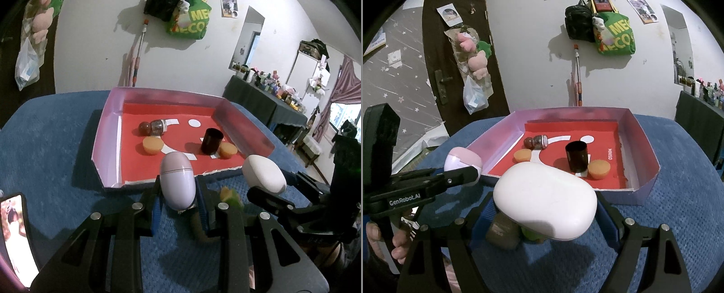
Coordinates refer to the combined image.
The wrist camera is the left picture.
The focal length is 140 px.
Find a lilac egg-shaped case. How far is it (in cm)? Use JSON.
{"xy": [177, 179], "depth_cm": 8.6}
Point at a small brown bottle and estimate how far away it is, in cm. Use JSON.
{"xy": [153, 128], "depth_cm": 27.4}
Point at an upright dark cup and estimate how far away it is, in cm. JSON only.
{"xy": [211, 144], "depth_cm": 26.2}
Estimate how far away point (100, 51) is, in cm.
81.8
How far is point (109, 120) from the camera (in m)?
0.274
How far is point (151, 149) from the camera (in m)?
0.230
